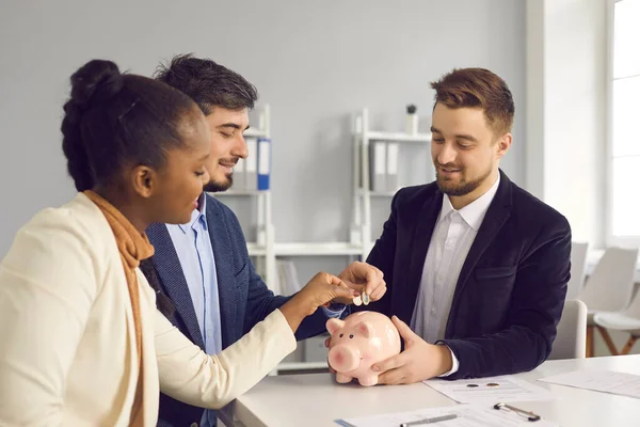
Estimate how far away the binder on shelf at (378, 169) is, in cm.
457.0
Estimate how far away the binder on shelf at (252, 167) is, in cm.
437.1
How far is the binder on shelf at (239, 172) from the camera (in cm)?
434.8
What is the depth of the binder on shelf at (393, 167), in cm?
460.2
